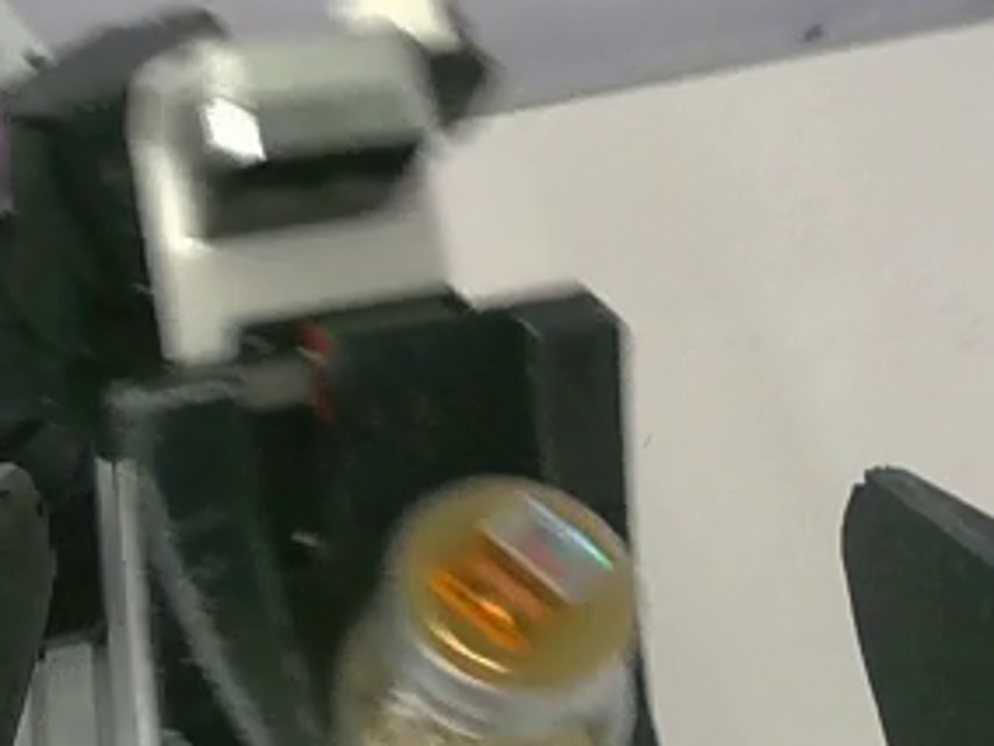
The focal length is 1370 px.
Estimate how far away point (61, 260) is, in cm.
34.1
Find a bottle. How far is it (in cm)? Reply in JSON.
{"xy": [484, 698], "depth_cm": 19.5}
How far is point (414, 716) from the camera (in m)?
0.207
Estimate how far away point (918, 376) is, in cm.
71.8
